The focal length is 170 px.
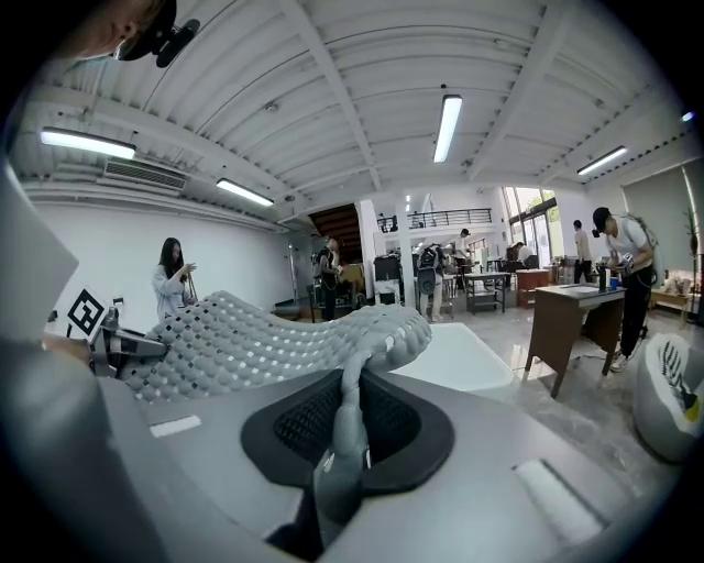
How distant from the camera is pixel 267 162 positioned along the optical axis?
1.984 metres

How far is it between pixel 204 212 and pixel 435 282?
4117mm

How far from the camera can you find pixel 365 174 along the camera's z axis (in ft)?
9.057

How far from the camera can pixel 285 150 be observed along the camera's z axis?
6.007ft

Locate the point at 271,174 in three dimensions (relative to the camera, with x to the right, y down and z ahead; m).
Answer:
(-1.360, -1.832, 2.294)

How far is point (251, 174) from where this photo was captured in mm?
1987

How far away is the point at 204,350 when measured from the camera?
0.242 metres

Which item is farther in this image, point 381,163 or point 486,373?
point 381,163

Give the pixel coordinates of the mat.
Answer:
(264,337)

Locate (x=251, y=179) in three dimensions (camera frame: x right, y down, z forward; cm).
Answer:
(-172.1, -177.4, 227.6)

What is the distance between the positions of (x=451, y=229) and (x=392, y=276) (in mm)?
3848

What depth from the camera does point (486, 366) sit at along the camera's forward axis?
20.88 inches

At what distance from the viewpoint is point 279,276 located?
4635mm

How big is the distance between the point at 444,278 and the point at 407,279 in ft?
2.308

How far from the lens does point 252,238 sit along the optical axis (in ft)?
12.226

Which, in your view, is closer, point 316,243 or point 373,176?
point 373,176

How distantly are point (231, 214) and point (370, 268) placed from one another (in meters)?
3.182

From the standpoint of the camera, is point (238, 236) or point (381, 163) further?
point (238, 236)
